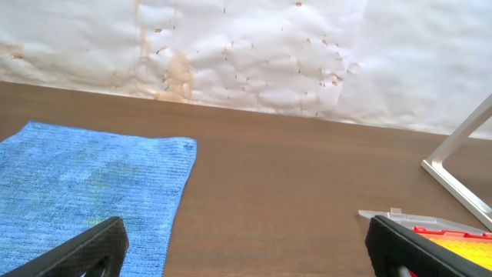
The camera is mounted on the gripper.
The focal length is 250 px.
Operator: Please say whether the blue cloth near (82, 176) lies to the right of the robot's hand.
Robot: no
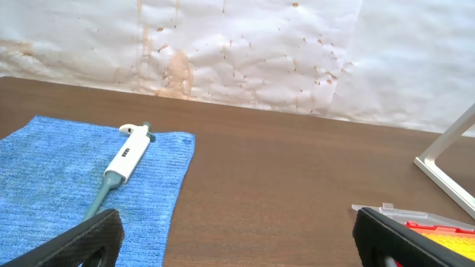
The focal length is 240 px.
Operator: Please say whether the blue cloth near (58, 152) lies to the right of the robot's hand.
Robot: no
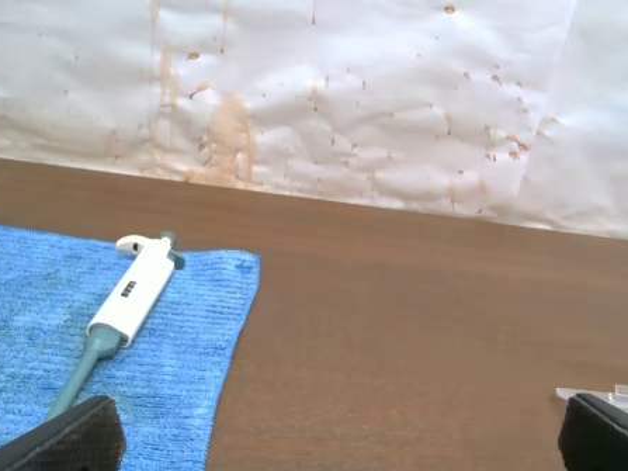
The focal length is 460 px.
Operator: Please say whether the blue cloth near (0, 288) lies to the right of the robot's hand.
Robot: no
